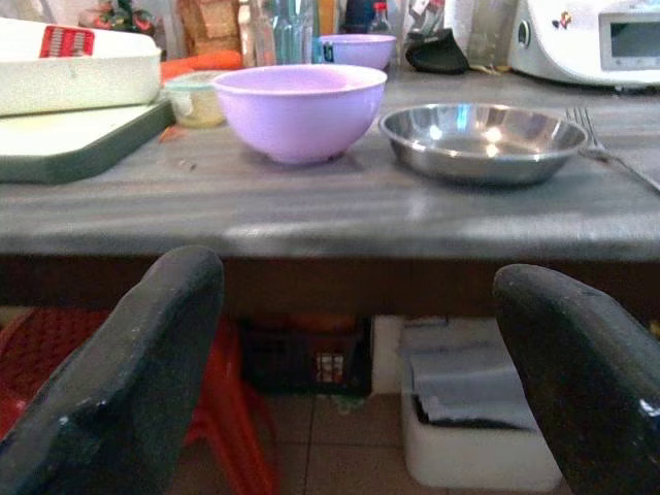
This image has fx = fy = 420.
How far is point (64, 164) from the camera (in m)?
0.31
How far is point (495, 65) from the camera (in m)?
0.76
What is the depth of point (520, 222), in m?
0.25
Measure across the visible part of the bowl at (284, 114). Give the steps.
Physical span ≈ 11.7 cm
Endpoints: (225, 116), (378, 112)
Span in the image = sqrt((378 - 225)^2 + (116 - 112)^2) = 153 px
